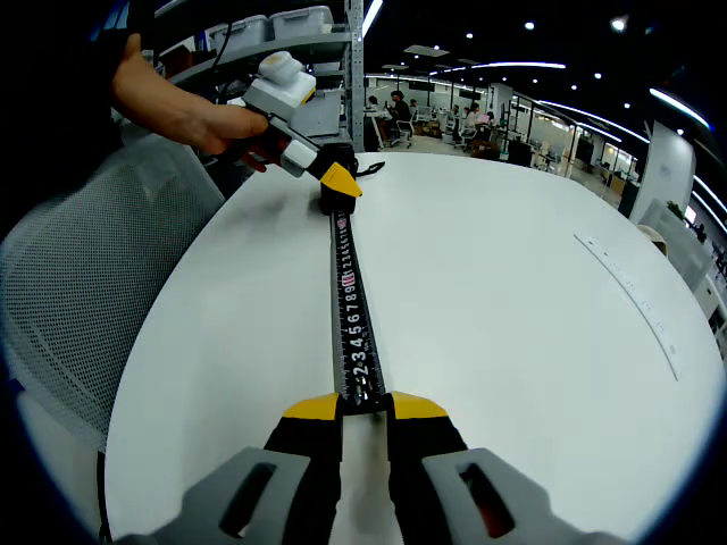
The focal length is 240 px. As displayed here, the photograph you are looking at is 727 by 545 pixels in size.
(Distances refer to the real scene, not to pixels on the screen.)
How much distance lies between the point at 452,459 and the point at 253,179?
1.818 ft

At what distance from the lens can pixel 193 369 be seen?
0.432ft

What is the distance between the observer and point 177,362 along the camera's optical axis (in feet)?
0.437

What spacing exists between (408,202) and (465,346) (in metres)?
0.234

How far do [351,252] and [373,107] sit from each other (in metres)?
4.741

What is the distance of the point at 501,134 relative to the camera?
3657mm

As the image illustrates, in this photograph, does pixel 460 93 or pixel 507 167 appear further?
pixel 460 93

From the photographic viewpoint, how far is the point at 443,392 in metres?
0.128

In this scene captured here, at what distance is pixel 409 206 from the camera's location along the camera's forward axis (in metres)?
0.316

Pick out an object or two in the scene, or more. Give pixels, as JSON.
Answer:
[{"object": "grey mesh chair", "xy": [101, 283]}]

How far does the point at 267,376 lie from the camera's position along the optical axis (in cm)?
13.5

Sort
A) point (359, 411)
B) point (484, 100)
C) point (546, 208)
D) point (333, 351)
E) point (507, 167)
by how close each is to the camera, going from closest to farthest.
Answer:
point (359, 411)
point (333, 351)
point (546, 208)
point (507, 167)
point (484, 100)

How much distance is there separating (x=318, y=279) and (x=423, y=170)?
374 millimetres

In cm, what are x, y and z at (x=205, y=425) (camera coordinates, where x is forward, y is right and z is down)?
(10.3, -10.1, 9.0)

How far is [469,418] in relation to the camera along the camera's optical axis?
0.114 meters

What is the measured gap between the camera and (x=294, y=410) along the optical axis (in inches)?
3.27

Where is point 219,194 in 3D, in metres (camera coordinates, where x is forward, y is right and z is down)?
(0.365, -0.275, -0.160)

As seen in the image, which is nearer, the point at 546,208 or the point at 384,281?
the point at 384,281
